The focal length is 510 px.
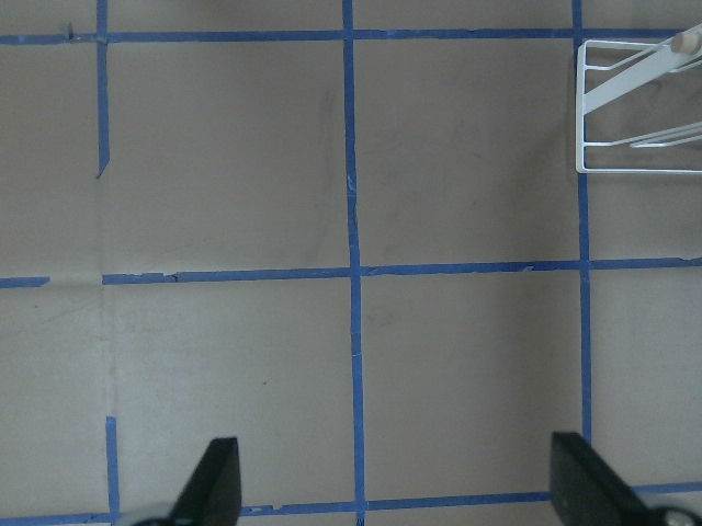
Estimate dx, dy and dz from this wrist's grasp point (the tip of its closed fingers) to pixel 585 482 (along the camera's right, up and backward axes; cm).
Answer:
(4.4, 0.5, 3.7)

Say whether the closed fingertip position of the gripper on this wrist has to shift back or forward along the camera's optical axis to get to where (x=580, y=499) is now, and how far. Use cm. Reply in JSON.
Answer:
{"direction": "back", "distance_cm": 3.5}

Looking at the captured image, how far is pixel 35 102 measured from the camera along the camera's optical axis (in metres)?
0.494

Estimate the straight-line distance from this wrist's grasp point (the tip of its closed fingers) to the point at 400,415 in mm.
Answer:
380

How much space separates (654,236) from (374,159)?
11.96 inches

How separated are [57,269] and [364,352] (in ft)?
1.037

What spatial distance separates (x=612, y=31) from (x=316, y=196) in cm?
34.9

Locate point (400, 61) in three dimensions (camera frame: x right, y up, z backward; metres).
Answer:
(0.049, 0.204, -0.512)

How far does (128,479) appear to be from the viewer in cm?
51.2

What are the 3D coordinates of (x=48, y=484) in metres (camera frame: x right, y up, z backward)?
(-0.304, -0.221, -0.508)

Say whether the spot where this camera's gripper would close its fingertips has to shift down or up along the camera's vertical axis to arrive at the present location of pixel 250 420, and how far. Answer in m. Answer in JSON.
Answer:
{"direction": "down", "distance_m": 0.100}

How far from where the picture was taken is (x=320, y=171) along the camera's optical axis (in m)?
0.512

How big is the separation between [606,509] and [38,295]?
0.535m

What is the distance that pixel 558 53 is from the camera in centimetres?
51.9

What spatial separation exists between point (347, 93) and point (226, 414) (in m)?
0.346

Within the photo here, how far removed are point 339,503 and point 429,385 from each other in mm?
153

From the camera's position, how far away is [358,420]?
52.3 cm

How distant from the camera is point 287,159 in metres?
0.510

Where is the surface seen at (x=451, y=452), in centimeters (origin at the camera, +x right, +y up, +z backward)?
(10.3, -19.5, -52.9)

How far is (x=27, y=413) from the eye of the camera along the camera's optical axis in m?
0.505

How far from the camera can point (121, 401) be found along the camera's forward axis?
1.672 ft

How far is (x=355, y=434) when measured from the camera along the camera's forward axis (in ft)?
1.718
